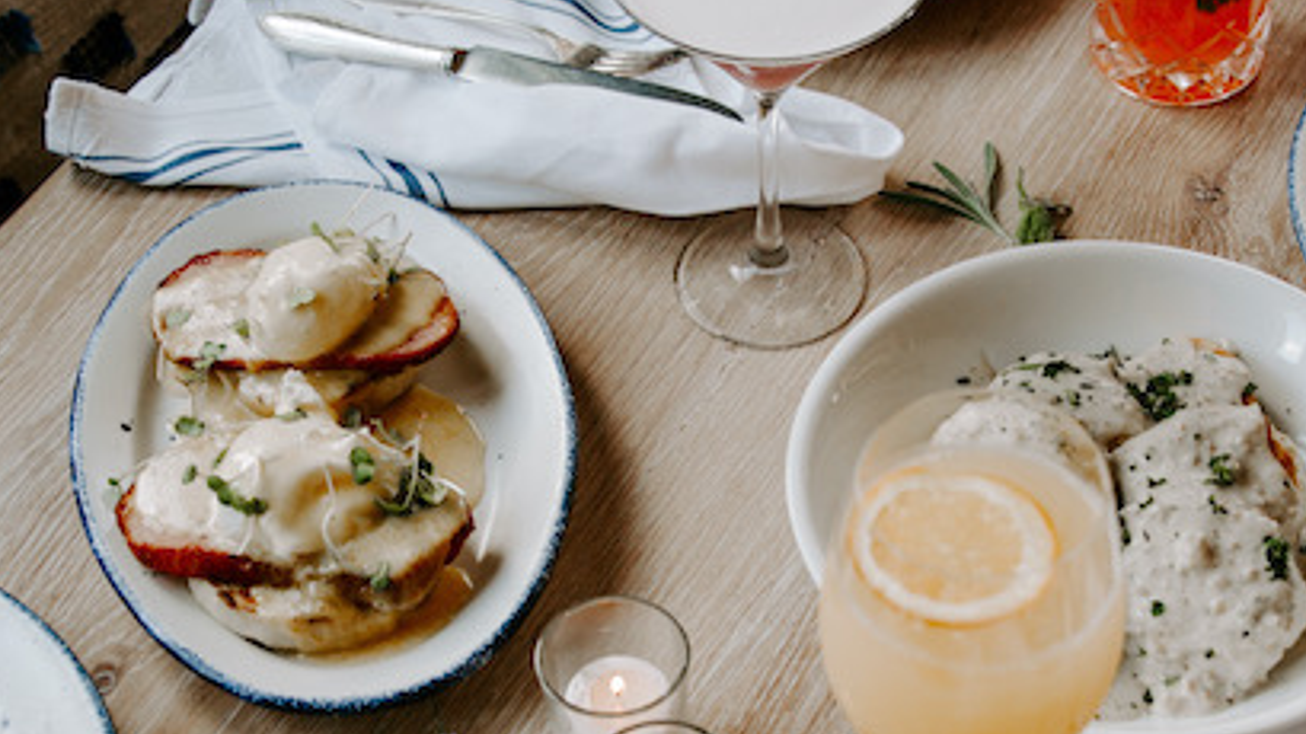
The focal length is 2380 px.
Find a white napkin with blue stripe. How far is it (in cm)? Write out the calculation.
Location: (429, 113)
Endpoints: (59, 81), (902, 145)
Span in pixels = √((902 − 59)² + (145 − 81)²) = 845 px
True span ≈ 36.6 cm
Depth = focal length × true span ÷ span in pixels = 2380 × 36.6 ÷ 845 = 103.1 cm
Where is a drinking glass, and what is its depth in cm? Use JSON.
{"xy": [959, 636], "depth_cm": 66.8}
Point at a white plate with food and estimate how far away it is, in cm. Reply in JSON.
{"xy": [1144, 311], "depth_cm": 89.9}
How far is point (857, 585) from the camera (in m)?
0.69
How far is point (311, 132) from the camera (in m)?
1.03
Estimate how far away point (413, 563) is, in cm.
83.1
